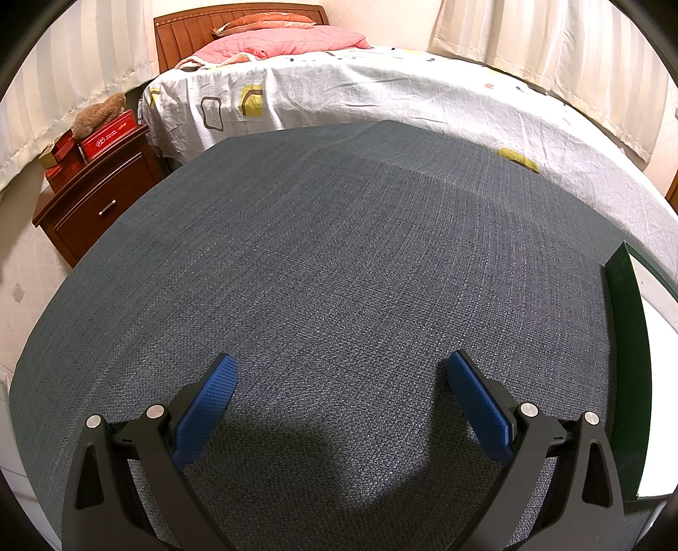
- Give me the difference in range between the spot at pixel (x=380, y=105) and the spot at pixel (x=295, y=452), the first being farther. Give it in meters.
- Approximately 0.276 m.
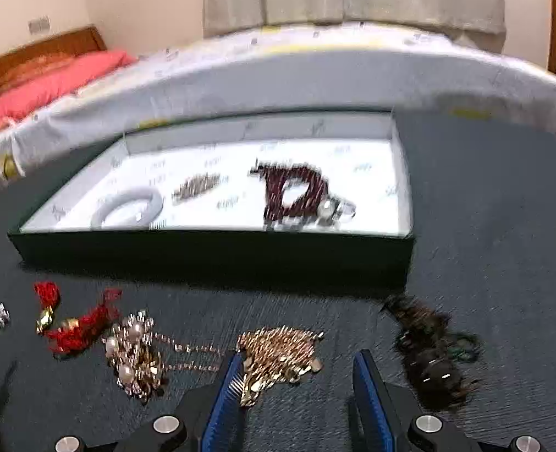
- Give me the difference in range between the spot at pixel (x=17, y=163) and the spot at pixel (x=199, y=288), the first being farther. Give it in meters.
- Approximately 0.536 m.
